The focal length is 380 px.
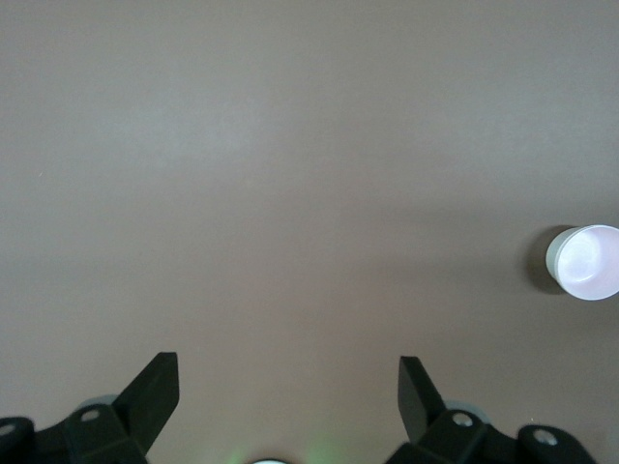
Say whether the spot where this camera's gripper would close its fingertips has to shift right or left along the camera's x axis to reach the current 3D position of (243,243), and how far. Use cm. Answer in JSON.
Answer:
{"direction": "left", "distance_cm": 10.6}

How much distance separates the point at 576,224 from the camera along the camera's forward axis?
2.013 feet

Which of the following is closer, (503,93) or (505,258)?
(503,93)

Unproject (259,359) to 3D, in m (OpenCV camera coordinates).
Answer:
(-0.094, 0.219, 0.668)

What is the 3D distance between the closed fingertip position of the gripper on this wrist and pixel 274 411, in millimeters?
585

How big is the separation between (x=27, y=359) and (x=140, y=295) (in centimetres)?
25.2

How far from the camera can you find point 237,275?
2.106ft

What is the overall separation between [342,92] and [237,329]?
43.5 centimetres

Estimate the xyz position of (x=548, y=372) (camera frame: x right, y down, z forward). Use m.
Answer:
(0.419, 0.242, 0.658)

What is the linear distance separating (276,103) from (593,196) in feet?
1.756

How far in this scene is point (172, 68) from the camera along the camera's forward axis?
0.585m

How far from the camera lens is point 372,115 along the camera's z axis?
592 mm

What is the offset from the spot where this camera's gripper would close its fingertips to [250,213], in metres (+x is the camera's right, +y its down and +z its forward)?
(-0.093, -0.100, 0.458)

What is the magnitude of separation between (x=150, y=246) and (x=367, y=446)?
0.533 metres

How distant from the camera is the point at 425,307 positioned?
0.644 meters

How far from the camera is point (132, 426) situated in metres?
0.116

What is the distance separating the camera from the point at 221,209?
623mm

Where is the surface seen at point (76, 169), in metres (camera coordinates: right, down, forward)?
(-0.391, -0.110, 0.616)

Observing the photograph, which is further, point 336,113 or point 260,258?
point 260,258

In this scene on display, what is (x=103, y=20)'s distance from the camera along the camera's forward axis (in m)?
0.575

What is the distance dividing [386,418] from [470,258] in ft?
1.073

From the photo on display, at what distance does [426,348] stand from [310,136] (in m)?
0.414

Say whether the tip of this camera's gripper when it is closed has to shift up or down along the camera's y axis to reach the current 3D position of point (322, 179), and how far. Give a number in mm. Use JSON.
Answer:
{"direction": "up", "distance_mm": 155}

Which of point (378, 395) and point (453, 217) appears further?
point (378, 395)

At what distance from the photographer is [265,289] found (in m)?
0.645
